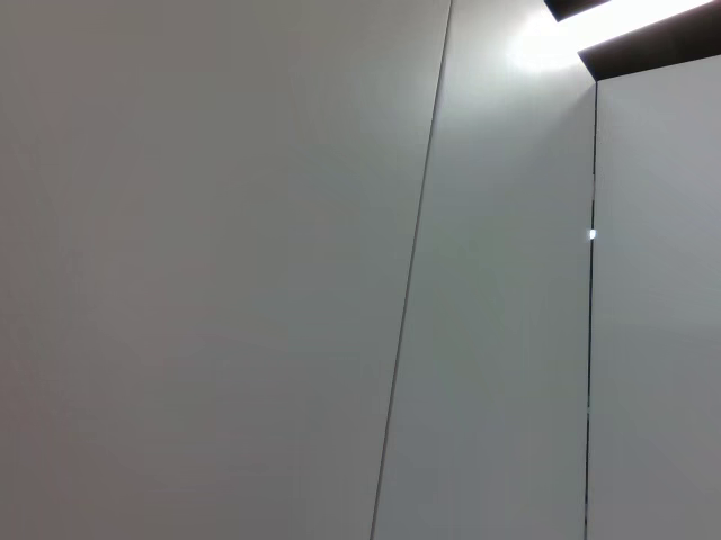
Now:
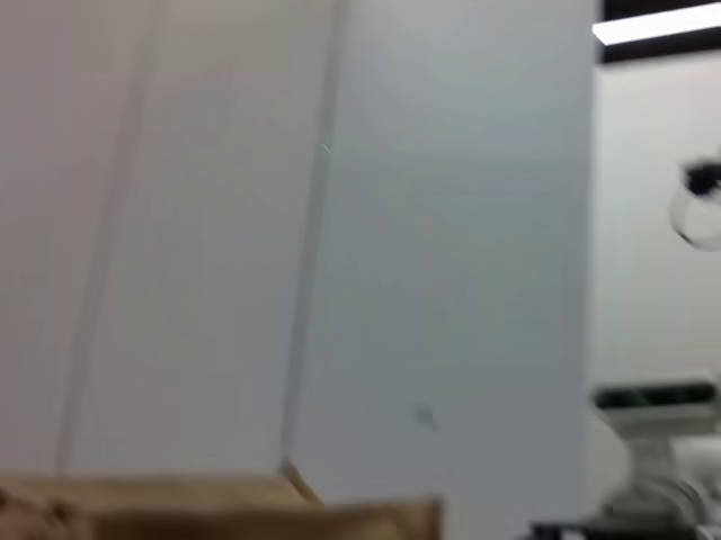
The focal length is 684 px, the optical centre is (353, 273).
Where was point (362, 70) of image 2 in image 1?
[657, 254]
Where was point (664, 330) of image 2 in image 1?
out of view
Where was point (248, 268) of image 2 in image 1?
[538, 485]
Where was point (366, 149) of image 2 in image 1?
[671, 342]
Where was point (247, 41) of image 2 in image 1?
[532, 229]
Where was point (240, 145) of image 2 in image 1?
[527, 340]
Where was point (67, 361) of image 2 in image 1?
out of view
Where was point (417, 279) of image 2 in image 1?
out of view
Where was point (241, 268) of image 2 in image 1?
[531, 485]
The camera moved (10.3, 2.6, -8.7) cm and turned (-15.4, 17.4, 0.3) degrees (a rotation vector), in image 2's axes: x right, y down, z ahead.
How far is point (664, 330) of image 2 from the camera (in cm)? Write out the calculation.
Match in image 1: out of view, so can't triangulate
Depth by eye ≈ 178.1 cm
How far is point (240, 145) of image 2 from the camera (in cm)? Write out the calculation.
Match in image 1: (527, 340)
Lens distortion: small
Without the rotation = (527, 340) rotated by (15.4, -17.4, -0.3) degrees = (315, 154)
Parallax in x = 315 - 240 = 75 px
Pixels from centre = 315 - 353 = -38 px
Depth = (focal length · move right - pixels from centre · move ahead) / parallax = (684 · 10.3 - (-38) · (-8.7)) / 75 = (7045.2 - 330.6) / 75 = 6714.6 / 75 = 89.5 cm
